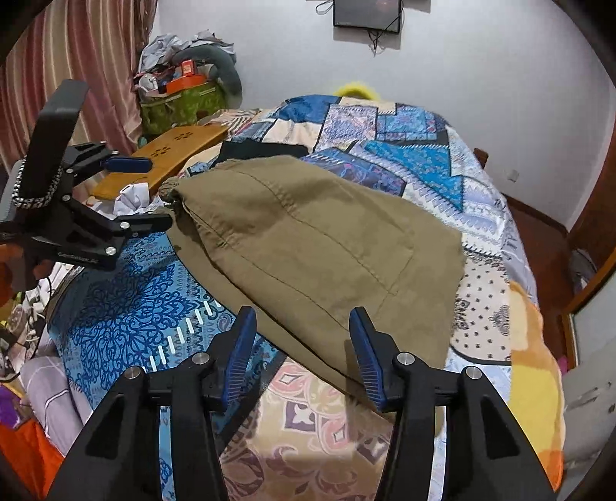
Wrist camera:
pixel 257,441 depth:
102 mm.
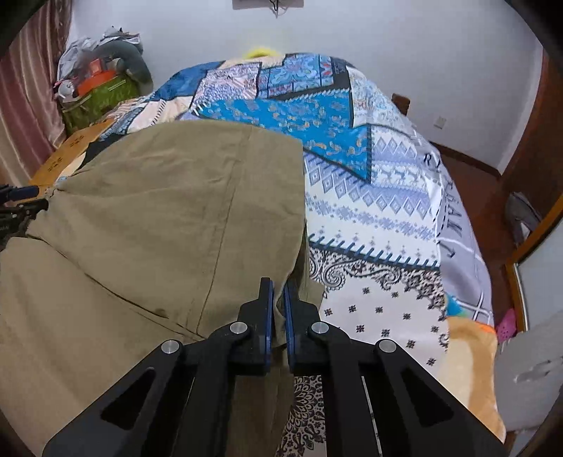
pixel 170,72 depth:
1117 mm.
